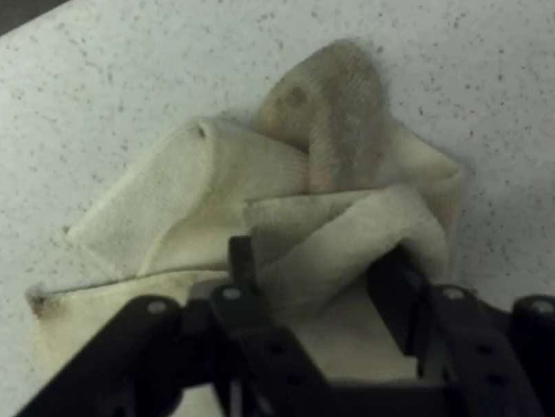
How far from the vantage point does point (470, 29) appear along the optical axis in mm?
212

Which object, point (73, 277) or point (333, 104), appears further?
point (73, 277)

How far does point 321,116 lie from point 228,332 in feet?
0.33

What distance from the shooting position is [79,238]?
202 mm

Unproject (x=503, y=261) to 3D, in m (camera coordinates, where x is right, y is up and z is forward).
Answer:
(0.099, -0.023, 0.239)

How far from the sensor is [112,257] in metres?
0.20

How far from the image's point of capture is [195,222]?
0.19 meters

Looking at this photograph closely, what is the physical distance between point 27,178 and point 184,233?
0.228ft

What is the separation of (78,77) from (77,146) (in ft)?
0.09

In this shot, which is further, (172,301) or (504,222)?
(504,222)

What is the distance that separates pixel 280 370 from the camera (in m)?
0.09

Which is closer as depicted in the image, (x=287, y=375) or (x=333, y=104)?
(x=287, y=375)

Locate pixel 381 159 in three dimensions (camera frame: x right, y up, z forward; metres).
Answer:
(0.039, 0.019, 0.200)

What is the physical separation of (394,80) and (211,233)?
0.319 feet

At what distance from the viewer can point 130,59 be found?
0.628ft

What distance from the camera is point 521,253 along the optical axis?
239 mm

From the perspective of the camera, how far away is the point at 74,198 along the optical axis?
0.20m

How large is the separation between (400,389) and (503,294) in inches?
6.42

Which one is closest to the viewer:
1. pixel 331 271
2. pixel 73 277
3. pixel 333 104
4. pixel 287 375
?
pixel 287 375

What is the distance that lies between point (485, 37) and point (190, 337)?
0.17 m

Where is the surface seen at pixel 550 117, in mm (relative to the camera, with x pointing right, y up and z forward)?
(113, 38, 226)

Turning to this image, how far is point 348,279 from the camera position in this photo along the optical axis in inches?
6.45

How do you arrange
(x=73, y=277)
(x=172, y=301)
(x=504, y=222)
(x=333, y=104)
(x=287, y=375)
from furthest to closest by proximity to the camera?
(x=504, y=222) > (x=73, y=277) > (x=333, y=104) > (x=172, y=301) > (x=287, y=375)
